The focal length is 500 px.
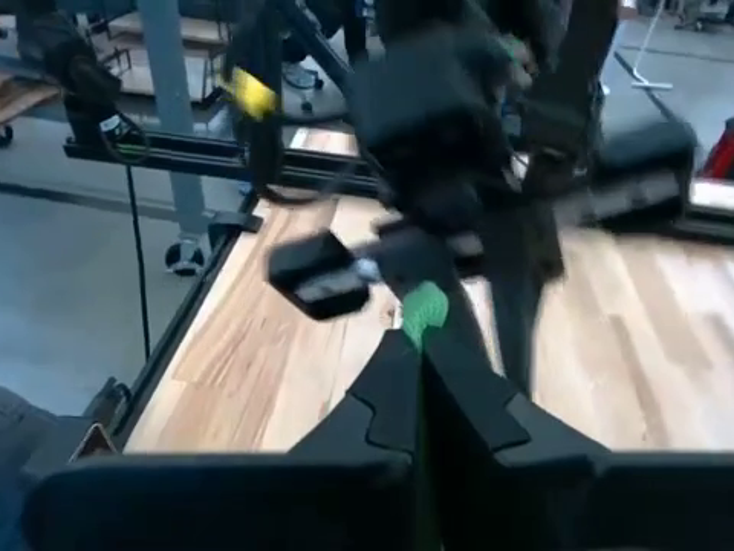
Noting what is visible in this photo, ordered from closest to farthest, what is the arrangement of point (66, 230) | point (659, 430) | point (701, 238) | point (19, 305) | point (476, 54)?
point (476, 54)
point (659, 430)
point (701, 238)
point (19, 305)
point (66, 230)

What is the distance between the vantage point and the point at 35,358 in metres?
1.332

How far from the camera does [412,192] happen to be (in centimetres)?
20.0

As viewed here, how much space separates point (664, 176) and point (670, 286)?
425 millimetres

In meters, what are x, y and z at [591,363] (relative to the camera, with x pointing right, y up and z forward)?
(0.210, -0.082, 0.463)

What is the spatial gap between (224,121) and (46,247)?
0.753 meters

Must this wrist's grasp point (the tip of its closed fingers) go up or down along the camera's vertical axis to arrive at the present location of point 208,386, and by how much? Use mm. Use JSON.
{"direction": "down", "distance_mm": 74}

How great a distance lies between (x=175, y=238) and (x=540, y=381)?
1611mm

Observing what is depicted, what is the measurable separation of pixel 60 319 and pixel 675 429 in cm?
156.1

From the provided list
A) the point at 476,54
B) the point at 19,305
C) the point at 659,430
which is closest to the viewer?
the point at 476,54

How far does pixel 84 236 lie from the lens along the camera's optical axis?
1.762m

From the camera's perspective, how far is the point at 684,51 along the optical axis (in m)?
4.020

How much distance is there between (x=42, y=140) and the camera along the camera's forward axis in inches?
90.23

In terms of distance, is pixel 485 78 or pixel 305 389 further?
pixel 305 389

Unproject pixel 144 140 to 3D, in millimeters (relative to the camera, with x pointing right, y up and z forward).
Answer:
(-307, 187, 679)

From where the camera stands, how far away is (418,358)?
0.089 m

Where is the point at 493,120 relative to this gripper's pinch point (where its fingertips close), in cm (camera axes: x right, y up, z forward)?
(3.7, 7.6, 7.4)

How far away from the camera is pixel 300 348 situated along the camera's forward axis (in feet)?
1.474

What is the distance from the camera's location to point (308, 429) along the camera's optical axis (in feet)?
1.268

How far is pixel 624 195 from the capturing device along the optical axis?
21.1 centimetres

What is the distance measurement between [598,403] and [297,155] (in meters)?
0.486

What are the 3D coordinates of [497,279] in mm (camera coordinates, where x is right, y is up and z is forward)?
(53, -1, 202)

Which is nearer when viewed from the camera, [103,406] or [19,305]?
[103,406]

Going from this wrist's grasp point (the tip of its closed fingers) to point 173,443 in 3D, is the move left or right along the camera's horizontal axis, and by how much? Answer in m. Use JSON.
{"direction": "left", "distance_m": 0.153}

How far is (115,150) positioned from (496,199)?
0.613 metres

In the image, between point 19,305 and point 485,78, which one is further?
point 19,305

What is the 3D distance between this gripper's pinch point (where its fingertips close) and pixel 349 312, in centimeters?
16.5
